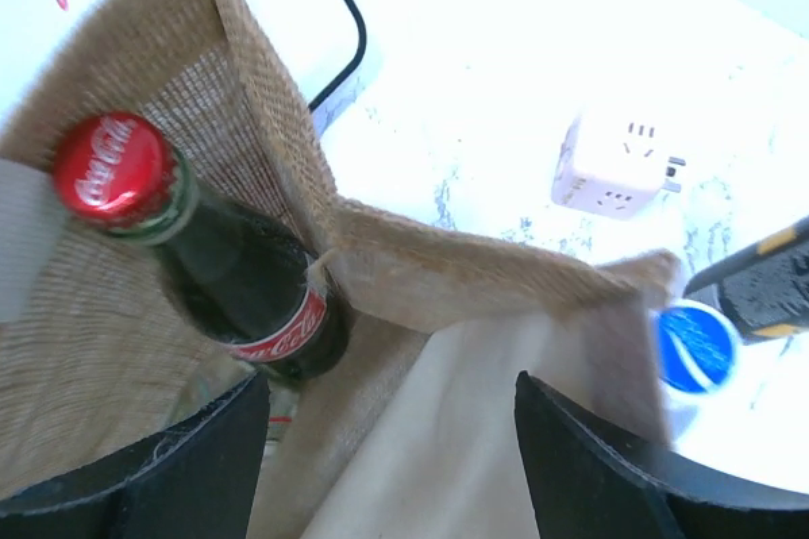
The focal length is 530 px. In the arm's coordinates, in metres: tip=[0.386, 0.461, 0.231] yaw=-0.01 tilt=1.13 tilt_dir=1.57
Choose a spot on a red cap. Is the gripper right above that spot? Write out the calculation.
Red cap: pixel (116, 161)
Going straight down, the gripper lands at: (399, 423)
Gap right in the picture ~ -0.058 m
Gap up in the picture ~ 0.044 m
Picture right, in the arm's axes = (cos(yaw), sin(yaw)) = (cos(-0.01), sin(-0.01)) = (1.000, -0.010)
Picture up, in the arm's axes = (-sin(yaw), cos(yaw)) = (0.010, 1.000)
Move = gap right * picture right + gap up * picture up = -0.058 * (1.000, -0.010) + 0.044 * (0.010, 1.000) = (-0.058, 0.045) m
Target = tip + move = (0.386, 0.461) + (-0.058, 0.045) = (0.328, 0.506) m
Length of the move = sqrt((-0.058)**2 + 0.045**2) = 0.073 m
Lined up (within 0.02 m)? 0.073 >= 0.02, so no
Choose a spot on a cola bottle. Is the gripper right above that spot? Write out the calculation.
Cola bottle: pixel (232, 265)
Going straight down, the gripper lands at: (399, 423)
Gap right in the picture ~ -0.051 m
Gap up in the picture ~ 0.041 m
Picture right, in the arm's axes = (cos(yaw), sin(yaw)) = (cos(-0.01), sin(-0.01)) = (1.000, -0.010)
Picture up, in the arm's axes = (-sin(yaw), cos(yaw)) = (0.010, 1.000)
Move = gap right * picture right + gap up * picture up = -0.051 * (1.000, -0.010) + 0.041 * (0.010, 1.000) = (-0.051, 0.042) m
Target = tip + move = (0.386, 0.461) + (-0.051, 0.042) = (0.335, 0.503) m
Length of the move = sqrt((-0.051)**2 + 0.042**2) = 0.066 m
Lined up (within 0.02 m)? 0.066 >= 0.02, so no
